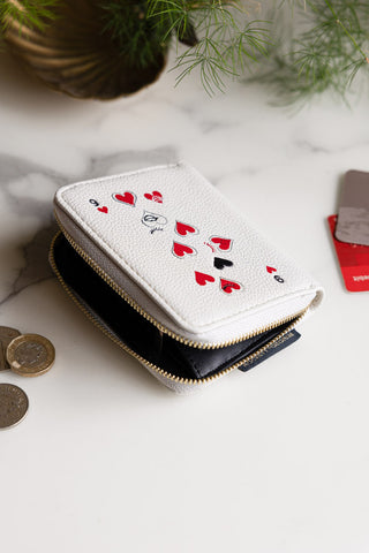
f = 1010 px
Where along the depth axis is the playing card purse at pixel (174, 274), counting from the camera (millimetres)? A rough figure will do.
Answer: 482 mm
How far should the jaws open to grab the gold coin at pixel (30, 355) (millimetres)? A rough figure will do.
Answer: 23 mm
Please tell me how long the playing card purse at pixel (174, 274) is. Report lengths in millimetres. A rough figure will do.
Answer: 129 mm
What's the depth of the gold coin at pixel (30, 355) in this frame (millimetres)? A rough figure will do.
Answer: 498 mm
Now find how far the gold coin at pixel (30, 355) is from the playing card purse at pixel (174, 274). Report lengths in millimetres. A rough figure will do.
Answer: 83 mm
